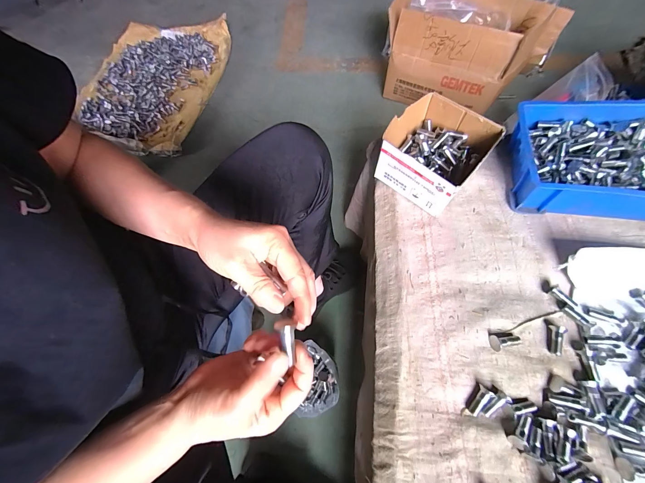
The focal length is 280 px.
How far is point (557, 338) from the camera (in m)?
0.352
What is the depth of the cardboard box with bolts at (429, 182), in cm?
46.3
